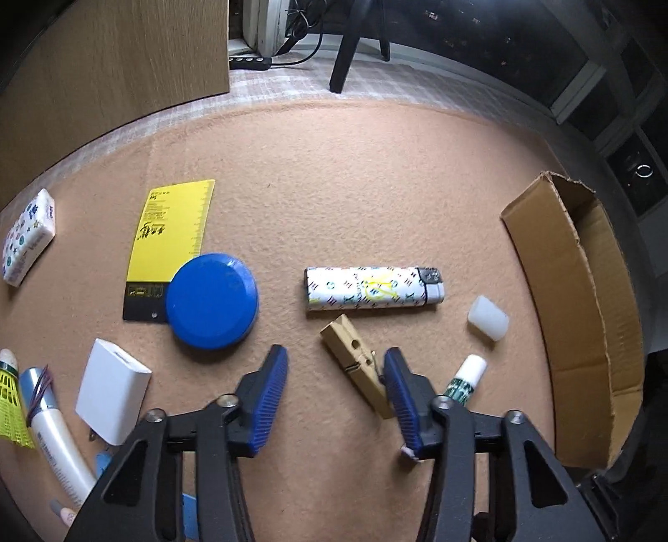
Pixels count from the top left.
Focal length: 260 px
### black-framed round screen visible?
no

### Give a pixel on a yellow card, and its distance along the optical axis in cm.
(171, 246), 12.6 cm

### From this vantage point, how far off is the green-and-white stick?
12.9 cm

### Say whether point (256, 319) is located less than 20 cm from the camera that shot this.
yes

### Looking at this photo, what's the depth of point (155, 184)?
13.7 cm

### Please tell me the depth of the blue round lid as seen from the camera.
11.1 cm

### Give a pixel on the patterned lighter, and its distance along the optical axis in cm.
(374, 289), 13.3 cm

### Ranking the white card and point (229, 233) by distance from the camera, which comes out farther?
not in frame

